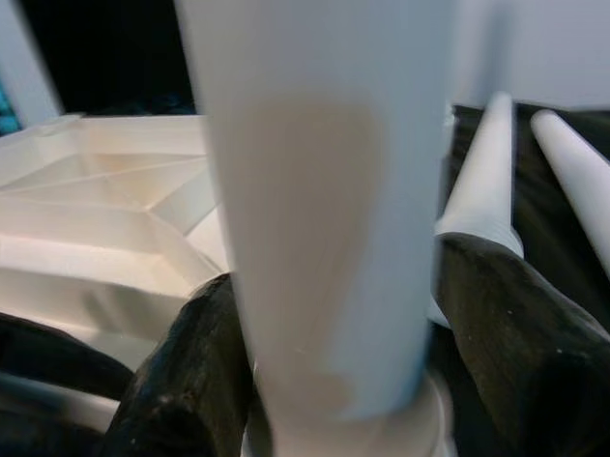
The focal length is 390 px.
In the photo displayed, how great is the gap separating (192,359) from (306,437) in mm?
28

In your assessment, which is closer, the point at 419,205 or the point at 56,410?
the point at 419,205

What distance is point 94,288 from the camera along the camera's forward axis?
0.605 feet

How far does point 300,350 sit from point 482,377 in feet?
0.100

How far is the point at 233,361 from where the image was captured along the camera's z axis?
6.5 centimetres

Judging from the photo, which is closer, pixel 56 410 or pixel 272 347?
pixel 272 347

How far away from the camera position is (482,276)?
0.224 ft

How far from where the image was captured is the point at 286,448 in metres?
0.072

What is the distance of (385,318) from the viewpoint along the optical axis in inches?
2.43

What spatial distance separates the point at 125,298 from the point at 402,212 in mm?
165

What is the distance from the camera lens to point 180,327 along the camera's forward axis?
0.209 feet

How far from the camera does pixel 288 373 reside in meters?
0.067

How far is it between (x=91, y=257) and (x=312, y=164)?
0.257 metres

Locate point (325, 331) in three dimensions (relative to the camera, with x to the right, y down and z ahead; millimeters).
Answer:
(3, 16, 61)

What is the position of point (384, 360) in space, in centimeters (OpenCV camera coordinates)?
(1.3, 2.2, 6.6)

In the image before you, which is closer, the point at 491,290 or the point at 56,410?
the point at 491,290

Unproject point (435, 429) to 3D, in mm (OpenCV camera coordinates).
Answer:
(24, 38, 73)

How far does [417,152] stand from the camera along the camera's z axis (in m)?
0.054

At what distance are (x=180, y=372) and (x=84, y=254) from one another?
247 millimetres

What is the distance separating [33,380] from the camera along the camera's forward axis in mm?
141
